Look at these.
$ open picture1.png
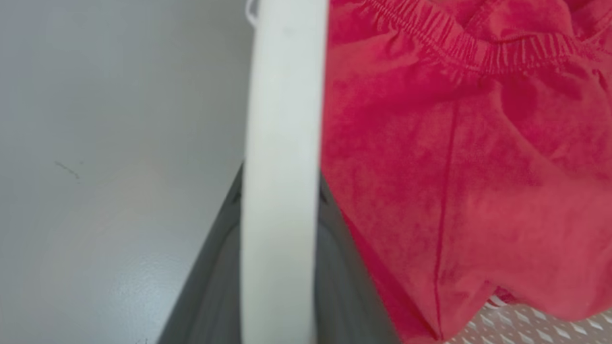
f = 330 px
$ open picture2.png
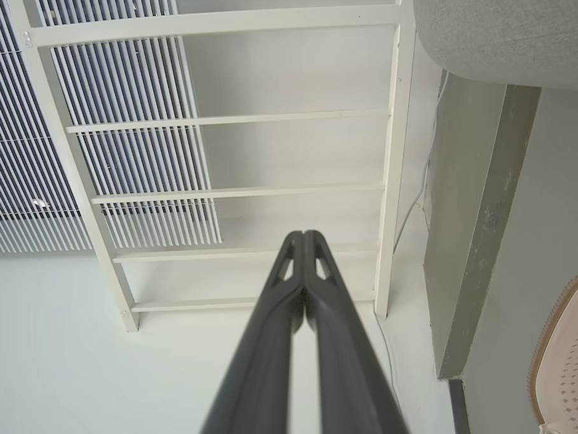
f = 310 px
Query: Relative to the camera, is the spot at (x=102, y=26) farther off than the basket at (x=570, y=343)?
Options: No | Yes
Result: Yes
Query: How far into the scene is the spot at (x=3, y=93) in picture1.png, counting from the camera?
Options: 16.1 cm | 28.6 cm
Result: 16.1 cm
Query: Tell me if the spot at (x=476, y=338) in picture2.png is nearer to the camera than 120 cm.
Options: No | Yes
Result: Yes
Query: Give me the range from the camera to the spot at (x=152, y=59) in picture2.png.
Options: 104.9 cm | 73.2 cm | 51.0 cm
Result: 73.2 cm
